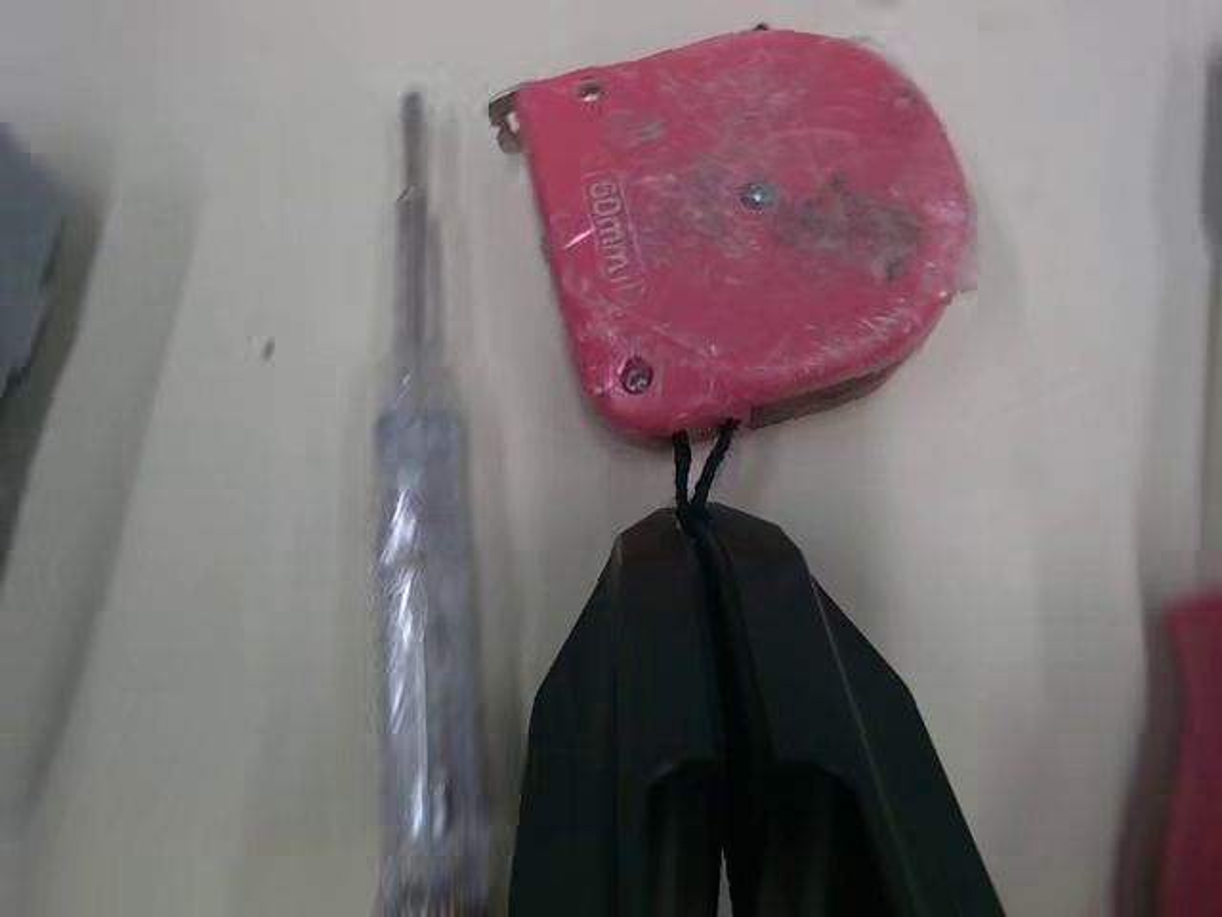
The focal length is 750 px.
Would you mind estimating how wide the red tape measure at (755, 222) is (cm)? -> 6 cm
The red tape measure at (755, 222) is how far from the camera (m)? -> 0.10 m
